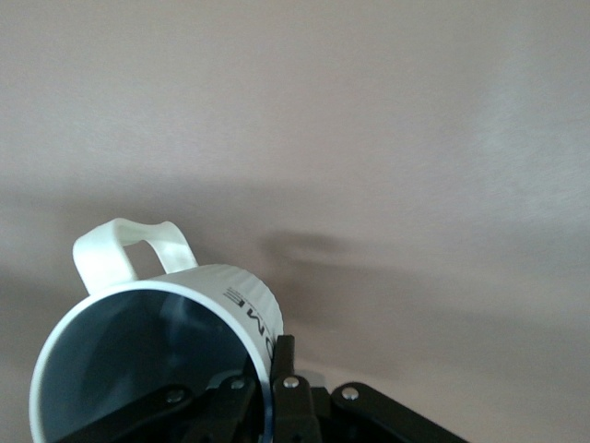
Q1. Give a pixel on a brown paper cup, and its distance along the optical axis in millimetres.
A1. Brown paper cup not found

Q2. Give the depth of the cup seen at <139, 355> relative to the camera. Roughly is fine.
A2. 183 mm

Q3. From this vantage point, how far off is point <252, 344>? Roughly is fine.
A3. 127 mm

